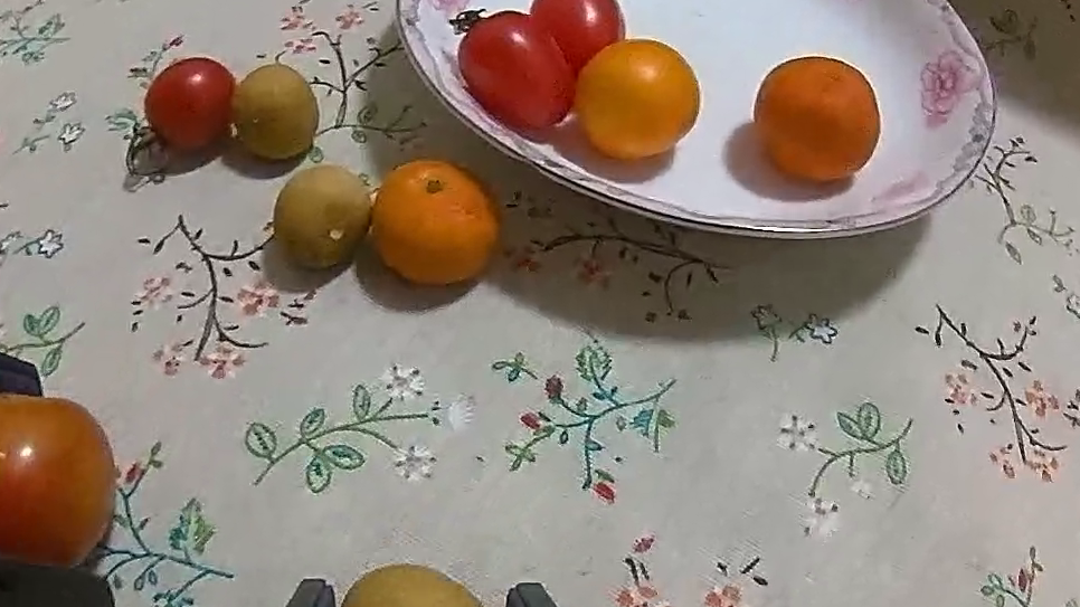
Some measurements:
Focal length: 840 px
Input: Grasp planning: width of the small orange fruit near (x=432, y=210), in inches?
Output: 1.2in
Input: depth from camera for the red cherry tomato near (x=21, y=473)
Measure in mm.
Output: 155mm
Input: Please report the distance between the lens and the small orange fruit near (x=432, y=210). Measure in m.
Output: 0.195m
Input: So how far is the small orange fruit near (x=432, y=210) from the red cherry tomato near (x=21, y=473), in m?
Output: 0.110m
